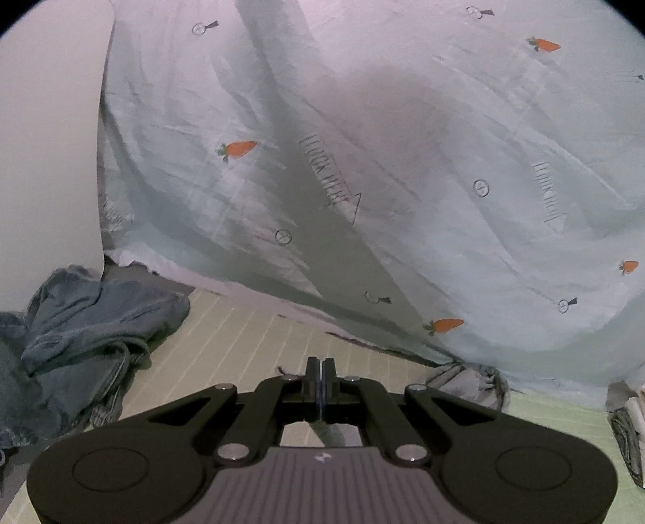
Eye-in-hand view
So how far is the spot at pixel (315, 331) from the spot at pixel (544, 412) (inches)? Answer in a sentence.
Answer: My estimate is 22 inches.
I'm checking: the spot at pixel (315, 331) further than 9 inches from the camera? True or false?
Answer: True.
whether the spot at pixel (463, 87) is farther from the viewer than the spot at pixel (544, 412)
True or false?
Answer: False.
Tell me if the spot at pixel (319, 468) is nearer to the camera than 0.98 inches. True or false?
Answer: False.
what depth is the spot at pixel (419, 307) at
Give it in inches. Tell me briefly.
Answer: Depth: 20 inches.
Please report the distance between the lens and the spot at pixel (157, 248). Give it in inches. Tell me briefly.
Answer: Somewhere near 23 inches.
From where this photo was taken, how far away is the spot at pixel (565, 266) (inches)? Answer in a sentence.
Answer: Its depth is about 17 inches.
